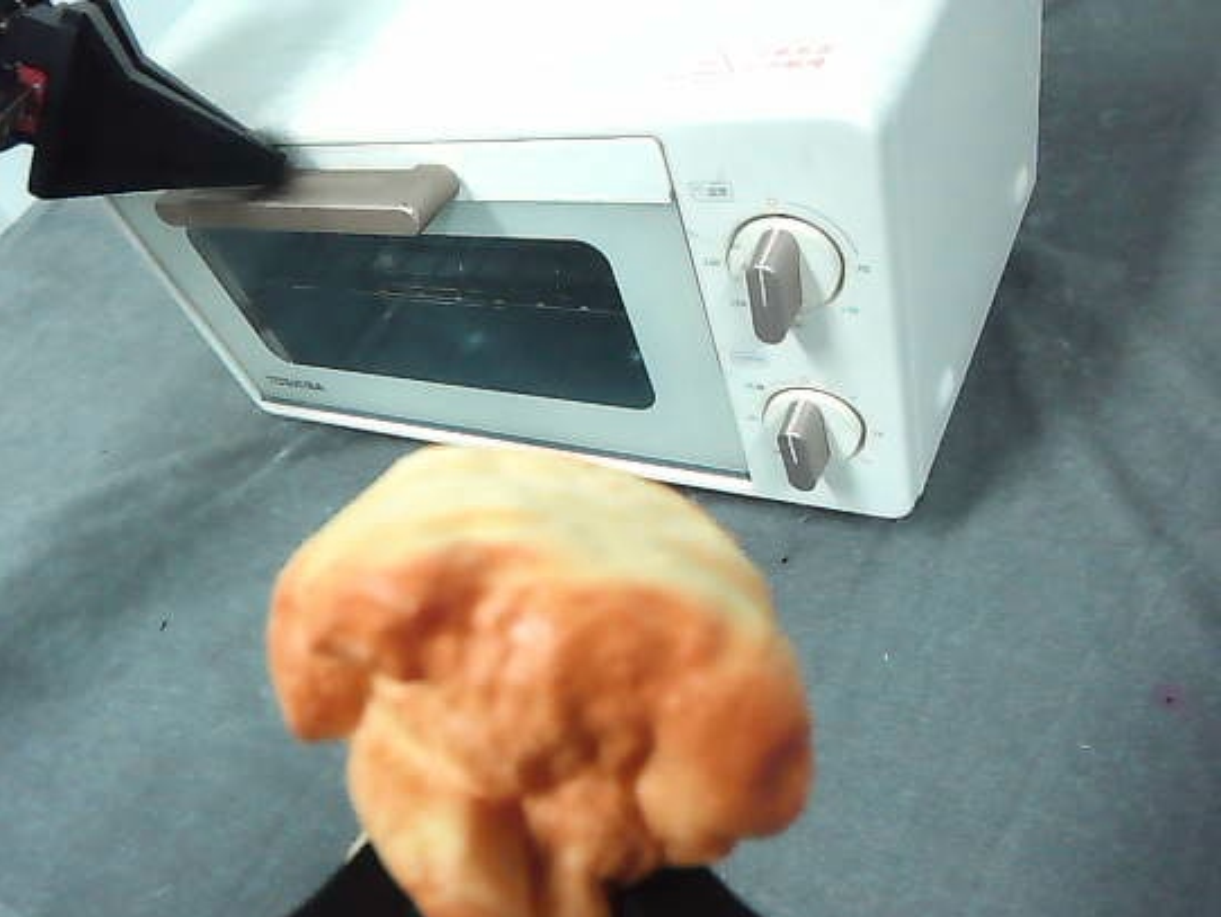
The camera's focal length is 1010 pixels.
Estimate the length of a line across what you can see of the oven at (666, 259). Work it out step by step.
Real size ≈ 39.7 cm
Opposite edges: (149, 259), (1008, 259)
Size in pixels = 1008 - 149 = 859 px
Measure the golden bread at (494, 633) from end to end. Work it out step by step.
Real size ≈ 4.5 cm
Opposite edges: (368, 489), (697, 866)
Size in pixels = √((697 - 368)² + (866 - 489)²) = 500 px
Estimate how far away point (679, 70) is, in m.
0.310
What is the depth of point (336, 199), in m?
0.364
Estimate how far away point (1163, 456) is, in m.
0.402
